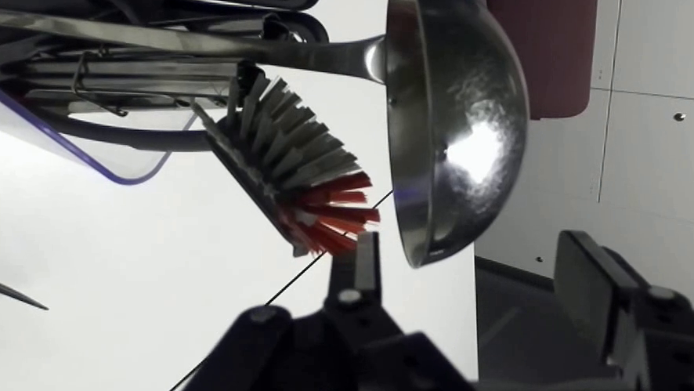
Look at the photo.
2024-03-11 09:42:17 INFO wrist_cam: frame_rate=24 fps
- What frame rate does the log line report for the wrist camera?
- The log line reports a frame rate of 24 fps.
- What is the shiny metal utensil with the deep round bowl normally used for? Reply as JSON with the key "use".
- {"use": "scooping and serving liquids such as soup"}
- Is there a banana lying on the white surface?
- No, there is no banana on the white surface.
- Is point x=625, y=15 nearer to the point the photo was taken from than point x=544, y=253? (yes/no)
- yes
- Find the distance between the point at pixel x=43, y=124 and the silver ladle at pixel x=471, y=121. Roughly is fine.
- 16 cm
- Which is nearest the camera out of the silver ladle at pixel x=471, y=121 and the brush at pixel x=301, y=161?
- the silver ladle
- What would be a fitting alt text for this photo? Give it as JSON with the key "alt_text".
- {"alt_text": "Close view past dark gripper fingers of a metal ladle and a bristled brush above a white surface"}
